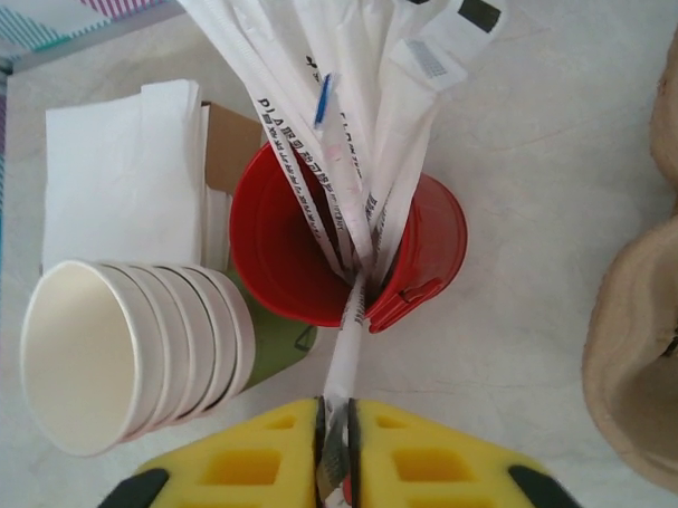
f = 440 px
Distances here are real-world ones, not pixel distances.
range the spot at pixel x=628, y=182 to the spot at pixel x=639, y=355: 11.4 centimetres.
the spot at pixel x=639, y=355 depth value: 16.8 centimetres.
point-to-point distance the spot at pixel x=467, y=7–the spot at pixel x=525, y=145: 19.2 centimetres.
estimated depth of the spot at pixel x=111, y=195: 35.8 centimetres.
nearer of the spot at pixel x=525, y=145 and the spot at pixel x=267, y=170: The spot at pixel x=267, y=170.
